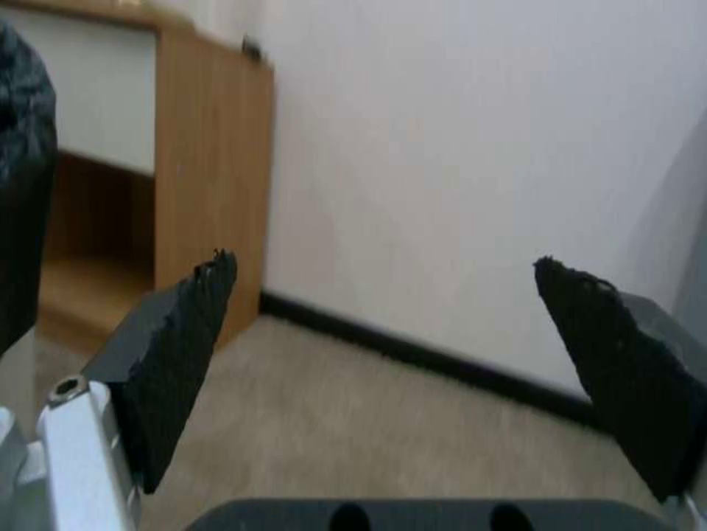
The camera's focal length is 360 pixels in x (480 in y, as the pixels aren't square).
What is the depth value of pixel [347, 158]? Use cm.
78.3 centimetres
What is the depth value of pixel [125, 266]? Use cm.
80.4 centimetres
What is the depth value of pixel [607, 493]? Use cm.
59.8 centimetres
What is the depth value of pixel [508, 486]? Use cm.
57.2 centimetres
What is the depth value of pixel [596, 319]? Use cm.
9.6 centimetres
